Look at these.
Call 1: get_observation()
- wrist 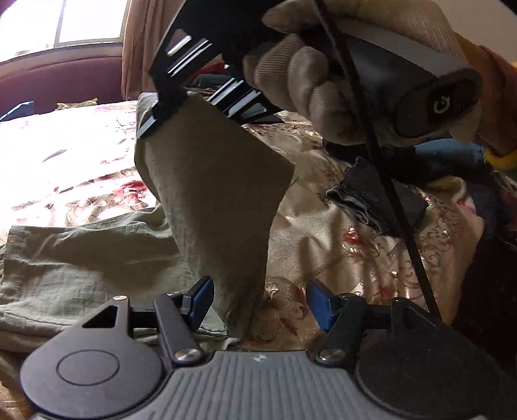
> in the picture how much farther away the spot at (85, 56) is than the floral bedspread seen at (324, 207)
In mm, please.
about 913 mm
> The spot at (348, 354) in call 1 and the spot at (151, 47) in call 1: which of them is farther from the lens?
the spot at (151, 47) in call 1
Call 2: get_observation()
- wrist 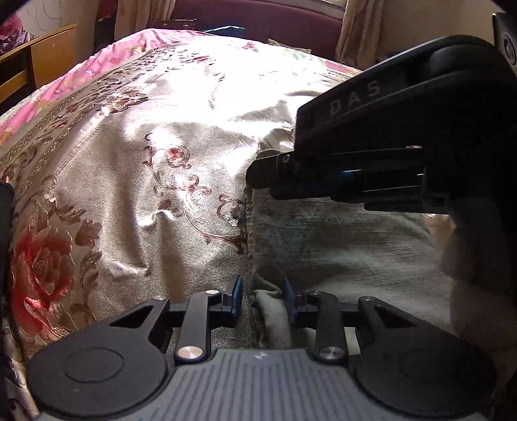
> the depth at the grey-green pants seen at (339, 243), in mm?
about 187 mm
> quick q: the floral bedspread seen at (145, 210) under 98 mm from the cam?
no
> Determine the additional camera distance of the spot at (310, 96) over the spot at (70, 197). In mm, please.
about 288 mm
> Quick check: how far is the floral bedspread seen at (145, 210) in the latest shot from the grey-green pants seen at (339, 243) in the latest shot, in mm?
about 162 mm
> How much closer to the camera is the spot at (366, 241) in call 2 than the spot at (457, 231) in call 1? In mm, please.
249 mm
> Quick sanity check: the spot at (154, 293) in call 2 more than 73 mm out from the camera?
yes
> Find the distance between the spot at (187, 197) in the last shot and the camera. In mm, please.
about 203 mm
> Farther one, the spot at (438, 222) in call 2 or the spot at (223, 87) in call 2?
the spot at (223, 87) in call 2
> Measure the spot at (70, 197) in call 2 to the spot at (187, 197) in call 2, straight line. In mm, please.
about 121 mm
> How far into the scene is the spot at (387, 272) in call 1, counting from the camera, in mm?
about 333 mm
